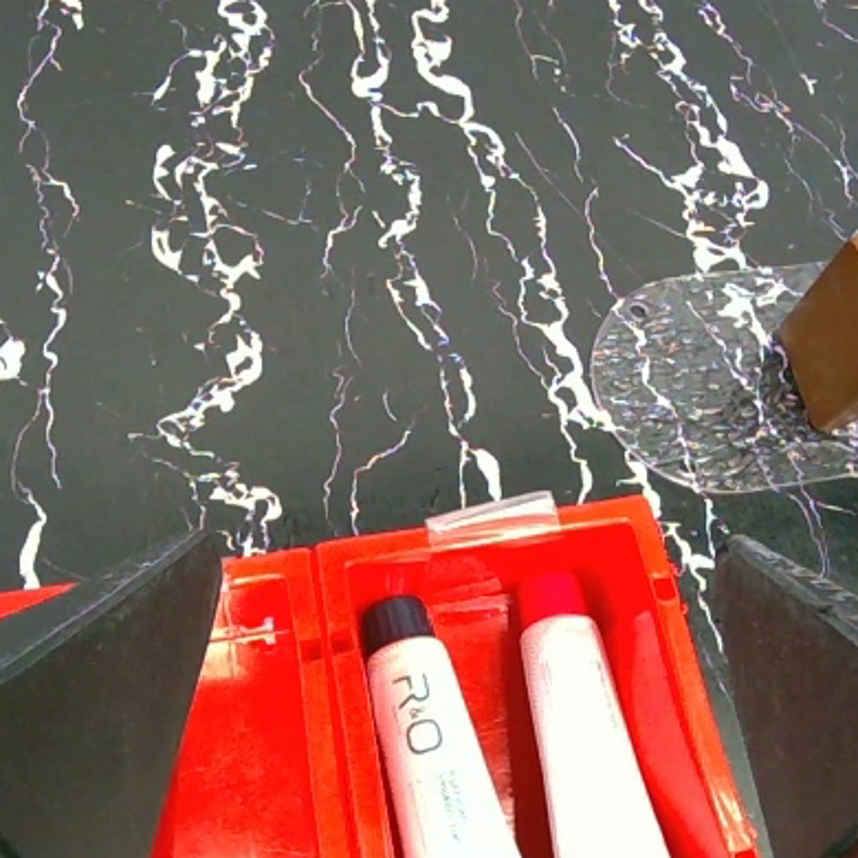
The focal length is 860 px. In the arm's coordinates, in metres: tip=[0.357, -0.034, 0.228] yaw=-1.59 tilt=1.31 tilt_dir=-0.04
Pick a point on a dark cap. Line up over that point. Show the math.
Dark cap: at (397, 619)
Going straight down, the gripper lands at: (422, 711)
Gap right in the picture ≈ -0.011 m
Gap up in the picture ≈ 0.036 m
Picture right, in the arm's axes = (cos(yaw), sin(yaw)) = (cos(-1.59), sin(-1.59)) = (-0.019, -1.000)
Picture up, in the arm's axes = (-sin(yaw), cos(yaw)) = (1.000, -0.019)
Move = gap right × picture right + gap up × picture up = -0.011 × (-0.019, -1.000) + 0.036 × (1.000, -0.019) = (0.036, 0.010) m
New position = tip + move = (0.357, -0.034) + (0.036, 0.010) = (0.393, -0.024) m
Length of the move = √(0.036² + 0.010²) = 0.037 m
Already lined up (within 0.02 m)? 0.037 ≥ 0.02, so no
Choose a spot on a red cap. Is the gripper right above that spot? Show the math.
Red cap: at (548, 592)
Going straight down, the gripper lands at: (422, 711)
Gap right in the picture ≈ 0.048 m
Gap up in the picture ≈ 0.047 m
Picture right, in the arm's axes = (cos(yaw), sin(yaw)) = (cos(-1.59), sin(-1.59)) = (-0.019, -1.000)
Picture up, in the arm's axes = (-sin(yaw), cos(yaw)) = (1.000, -0.019)
Move = gap right × picture right + gap up × picture up = 0.048 × (-0.019, -1.000) + 0.047 × (1.000, -0.019) = (0.046, -0.049) m
New position = tip + move = (0.357, -0.034) + (0.046, -0.049) = (0.403, -0.083) m
Length of the move = √(0.046² + (-0.049)²) = 0.067 m
Lined up (within 0.02 m)? 0.067 ≥ 0.02, so no
